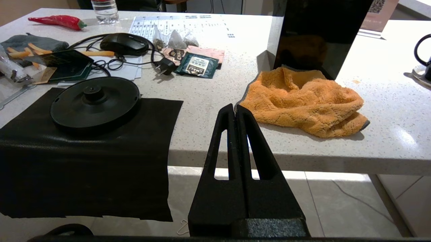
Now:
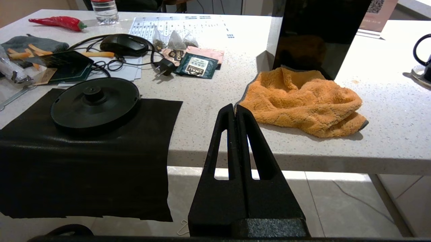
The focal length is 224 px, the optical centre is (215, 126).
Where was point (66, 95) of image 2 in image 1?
[65, 94]
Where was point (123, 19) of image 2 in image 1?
[123, 19]
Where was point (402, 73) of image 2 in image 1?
[403, 73]
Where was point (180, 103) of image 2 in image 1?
[181, 102]
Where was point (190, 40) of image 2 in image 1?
[190, 40]
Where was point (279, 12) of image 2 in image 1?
[280, 12]
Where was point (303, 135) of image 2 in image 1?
[304, 135]
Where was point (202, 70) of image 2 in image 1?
[203, 70]
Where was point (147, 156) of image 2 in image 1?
[147, 156]
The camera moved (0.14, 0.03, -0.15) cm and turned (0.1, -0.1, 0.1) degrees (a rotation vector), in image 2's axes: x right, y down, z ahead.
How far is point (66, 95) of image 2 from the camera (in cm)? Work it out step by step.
In image 1: (65, 94)
Lens distortion: small
Corrected for the turn = (65, 94) rotated by (-0.1, 0.1, -0.1) degrees = (66, 95)
Parallax in x = 66 - 66 = 0 px, too small to triangulate
Depth by eye ~ 37.0 cm
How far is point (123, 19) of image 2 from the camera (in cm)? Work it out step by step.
In image 1: (123, 19)
Lens distortion: small
Corrected for the turn = (123, 19) rotated by (-0.1, 0.1, -0.1) degrees = (123, 20)
Parallax in y = 20 - 19 = 1 px, too small to triangulate
Depth by eye ~ 70.9 cm
